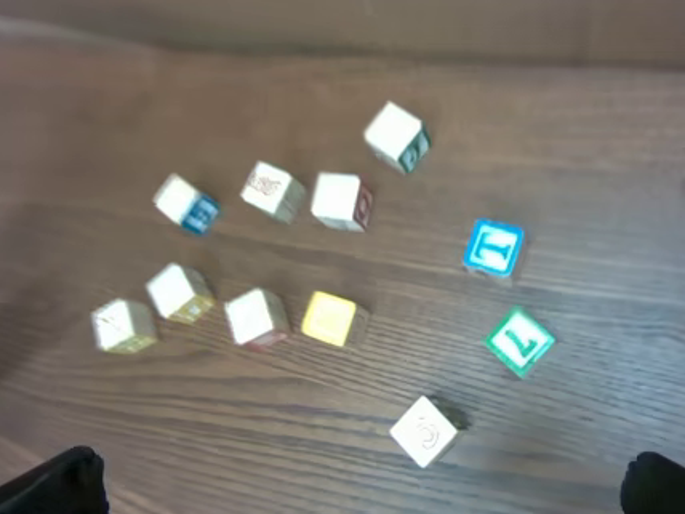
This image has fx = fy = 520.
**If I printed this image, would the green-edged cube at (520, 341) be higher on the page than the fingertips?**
Yes

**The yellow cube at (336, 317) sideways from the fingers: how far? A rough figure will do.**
3 centimetres left

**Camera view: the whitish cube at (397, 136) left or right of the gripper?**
Right

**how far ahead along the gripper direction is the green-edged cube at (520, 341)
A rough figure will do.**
18 centimetres

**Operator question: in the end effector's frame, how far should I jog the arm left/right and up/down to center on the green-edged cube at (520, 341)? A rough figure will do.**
8 centimetres right, 8 centimetres down

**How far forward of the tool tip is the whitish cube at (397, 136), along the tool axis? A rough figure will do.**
29 centimetres

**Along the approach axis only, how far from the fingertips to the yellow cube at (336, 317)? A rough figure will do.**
22 centimetres

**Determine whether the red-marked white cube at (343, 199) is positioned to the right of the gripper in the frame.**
No

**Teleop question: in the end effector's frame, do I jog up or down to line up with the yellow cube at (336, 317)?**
Down

